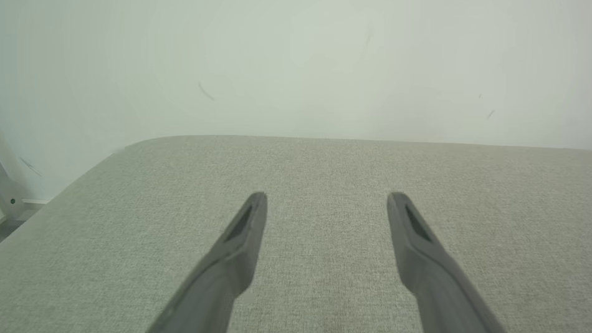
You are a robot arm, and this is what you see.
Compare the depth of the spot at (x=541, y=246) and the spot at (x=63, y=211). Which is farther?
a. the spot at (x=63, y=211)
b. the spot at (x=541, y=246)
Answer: a. the spot at (x=63, y=211)
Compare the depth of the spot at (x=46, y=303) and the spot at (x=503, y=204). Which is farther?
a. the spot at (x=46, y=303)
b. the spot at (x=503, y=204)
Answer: b. the spot at (x=503, y=204)
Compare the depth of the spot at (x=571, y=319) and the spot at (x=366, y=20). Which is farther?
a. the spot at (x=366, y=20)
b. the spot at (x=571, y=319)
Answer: a. the spot at (x=366, y=20)
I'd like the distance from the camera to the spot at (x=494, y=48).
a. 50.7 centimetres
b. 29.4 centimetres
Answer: a. 50.7 centimetres
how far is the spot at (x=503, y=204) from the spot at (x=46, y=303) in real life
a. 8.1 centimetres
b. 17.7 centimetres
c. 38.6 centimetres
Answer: c. 38.6 centimetres
